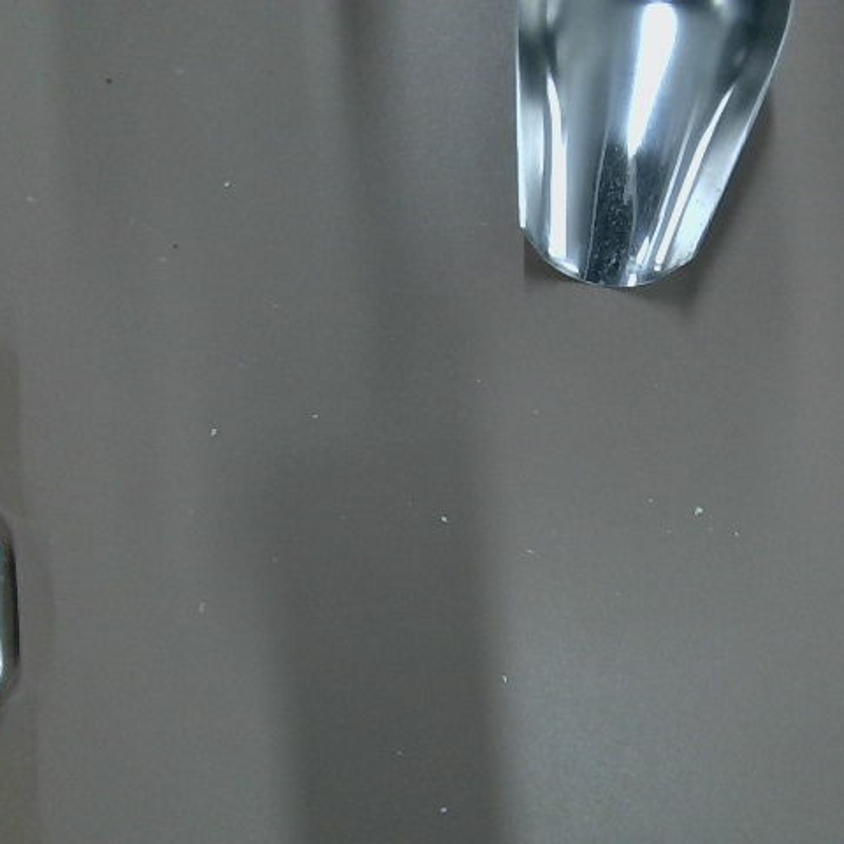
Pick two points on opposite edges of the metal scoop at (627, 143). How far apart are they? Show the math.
Physical size ≈ 8.4 cm
Endpoints: (517, 143), (742, 143)
Size in pixels = 742 - 517 = 225 px
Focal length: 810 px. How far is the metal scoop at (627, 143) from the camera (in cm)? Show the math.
Distance = focal length × physical size / size in pixels = 810 × 8.4 / 225 = 30.2 cm
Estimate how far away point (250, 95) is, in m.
0.339
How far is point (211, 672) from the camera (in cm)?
34.1
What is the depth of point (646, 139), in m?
0.305
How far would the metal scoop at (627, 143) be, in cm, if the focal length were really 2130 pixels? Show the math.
Distance = focal length × physical size / size in pixels = 2130 × 8.4 / 225 = 79.5 cm
